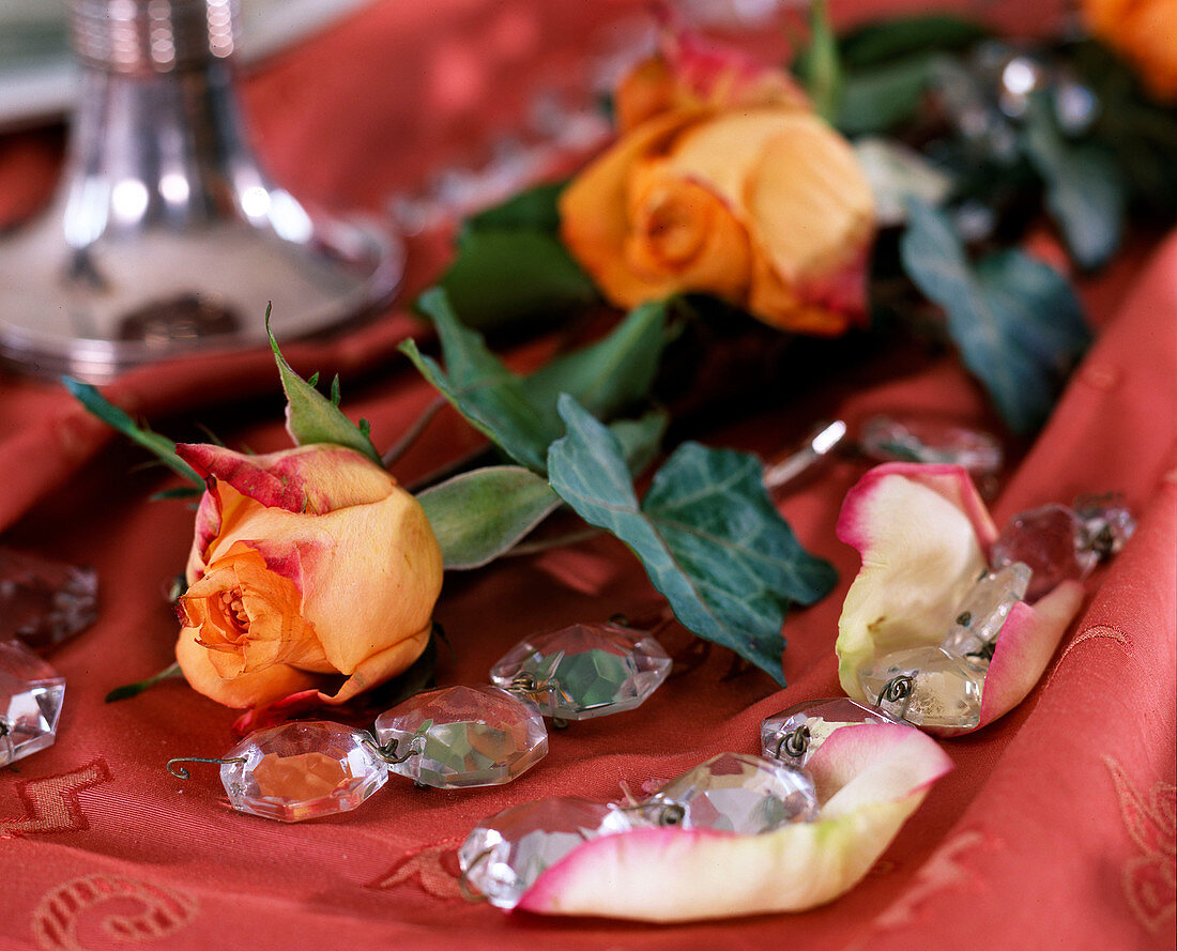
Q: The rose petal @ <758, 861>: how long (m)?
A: 0.044m
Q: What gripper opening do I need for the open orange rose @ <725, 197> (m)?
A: 0.038m
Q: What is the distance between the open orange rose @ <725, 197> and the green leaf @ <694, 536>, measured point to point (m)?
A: 0.047m
